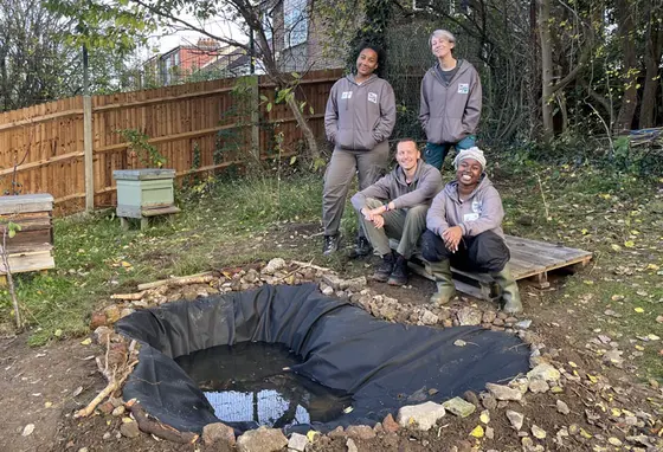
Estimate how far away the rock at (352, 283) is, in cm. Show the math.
Edge pixels: (340, 287), (367, 281)
True size ~ 22.1 cm
Size in pixels = sqrt((367 - 340)**2 + (287 - 281)**2) = 28 px
Focal length ~ 580 px
Distance from the camera = focal length * true size / size in pixels = 580 * 22.1 / 28 = 457.8 cm
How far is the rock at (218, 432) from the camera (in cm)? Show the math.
Edge pixels: (201, 435), (235, 435)
True size ~ 15.1 cm
Size in pixels = 235 - 201 = 34 px
Distance from the camera = focal length * true size / size in pixels = 580 * 15.1 / 34 = 257.6 cm
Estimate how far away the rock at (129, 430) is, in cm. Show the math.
Edge pixels: (119, 431), (140, 431)
True size ~ 9.3 cm
Size in pixels = 140 - 119 = 21 px
Distance from the camera = focal length * true size / size in pixels = 580 * 9.3 / 21 = 256.9 cm
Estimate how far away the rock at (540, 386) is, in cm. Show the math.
Edge pixels: (528, 386), (549, 386)
True size ~ 10.5 cm
Size in pixels = 549 - 528 = 21 px
Distance from the camera = focal length * true size / size in pixels = 580 * 10.5 / 21 = 290.0 cm
